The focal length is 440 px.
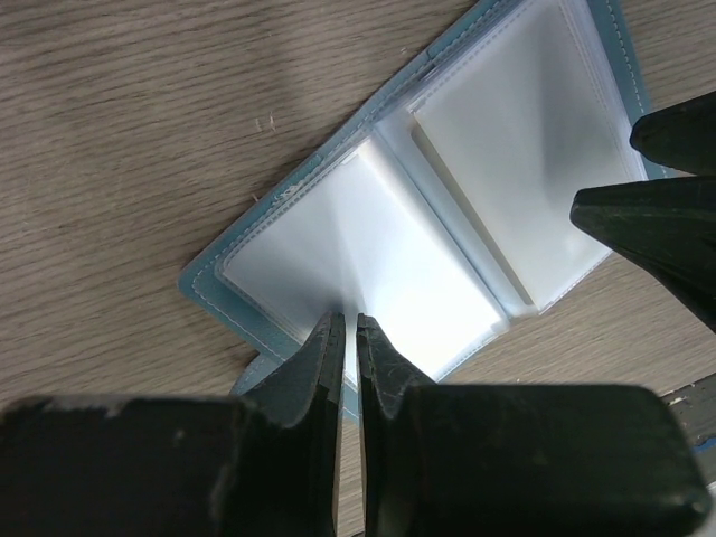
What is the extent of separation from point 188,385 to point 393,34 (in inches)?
5.09

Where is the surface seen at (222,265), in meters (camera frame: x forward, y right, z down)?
(0.132, -0.041, -0.002)

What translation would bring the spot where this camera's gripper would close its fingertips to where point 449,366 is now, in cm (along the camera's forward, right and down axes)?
(2.6, 3.9, 2.0)

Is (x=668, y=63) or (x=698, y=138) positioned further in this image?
(x=668, y=63)

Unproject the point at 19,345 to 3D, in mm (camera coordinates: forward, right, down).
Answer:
(129, -101, 22)

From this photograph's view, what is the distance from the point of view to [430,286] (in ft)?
0.509

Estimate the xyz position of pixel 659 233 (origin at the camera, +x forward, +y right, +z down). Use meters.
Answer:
(0.112, 0.077, -0.010)

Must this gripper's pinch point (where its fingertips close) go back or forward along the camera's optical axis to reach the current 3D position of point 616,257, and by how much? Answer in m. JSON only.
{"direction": "forward", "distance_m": 0.037}

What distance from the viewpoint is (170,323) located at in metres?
0.140

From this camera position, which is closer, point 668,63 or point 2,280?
point 2,280

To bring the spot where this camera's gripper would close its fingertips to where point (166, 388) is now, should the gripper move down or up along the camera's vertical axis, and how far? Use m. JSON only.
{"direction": "down", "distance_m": 0.022}

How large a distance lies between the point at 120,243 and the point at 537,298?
5.55 inches

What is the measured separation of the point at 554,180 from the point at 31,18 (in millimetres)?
148

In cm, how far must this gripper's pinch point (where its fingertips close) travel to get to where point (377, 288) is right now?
1.6

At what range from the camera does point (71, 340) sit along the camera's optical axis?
13.3 centimetres

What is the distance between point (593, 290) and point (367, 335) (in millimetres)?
123

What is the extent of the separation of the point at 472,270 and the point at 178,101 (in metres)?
0.107

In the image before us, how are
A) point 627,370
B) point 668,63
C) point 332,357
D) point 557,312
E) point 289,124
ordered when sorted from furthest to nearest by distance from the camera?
point 627,370 → point 557,312 → point 668,63 → point 289,124 → point 332,357

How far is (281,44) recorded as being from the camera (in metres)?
0.116

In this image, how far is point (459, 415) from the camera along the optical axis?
1.30 inches

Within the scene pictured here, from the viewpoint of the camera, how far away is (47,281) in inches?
4.86

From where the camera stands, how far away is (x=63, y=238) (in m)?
0.120

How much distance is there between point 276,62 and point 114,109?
0.043 metres

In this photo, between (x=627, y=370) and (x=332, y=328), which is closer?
(x=332, y=328)

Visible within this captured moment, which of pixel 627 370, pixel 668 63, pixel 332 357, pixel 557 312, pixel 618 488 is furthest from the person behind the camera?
pixel 627 370

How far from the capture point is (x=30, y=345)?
129 mm

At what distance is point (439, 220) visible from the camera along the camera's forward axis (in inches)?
5.69
